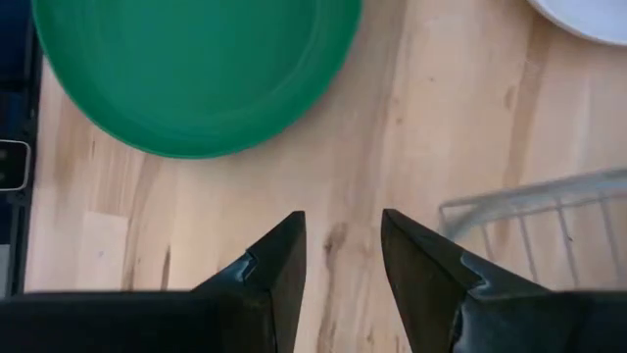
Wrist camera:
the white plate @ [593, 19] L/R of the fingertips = right
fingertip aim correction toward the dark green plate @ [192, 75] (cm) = 11.2 left, 4.2 up
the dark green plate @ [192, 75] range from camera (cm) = 26.4
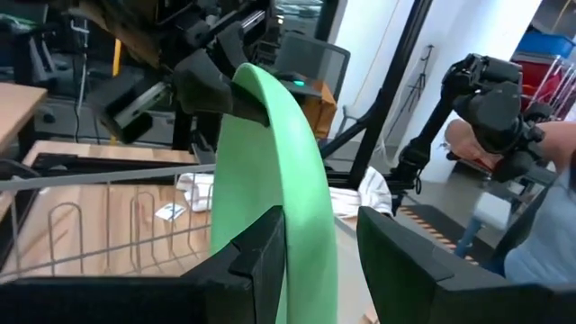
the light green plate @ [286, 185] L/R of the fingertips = left
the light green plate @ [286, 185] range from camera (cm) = 10.4
